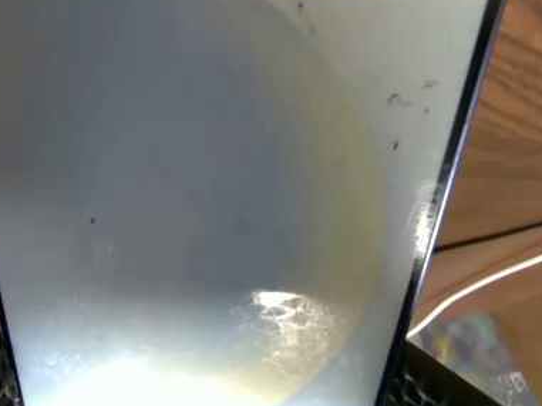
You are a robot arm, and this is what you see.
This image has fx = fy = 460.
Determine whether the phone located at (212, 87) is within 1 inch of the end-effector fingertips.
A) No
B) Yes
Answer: A) No
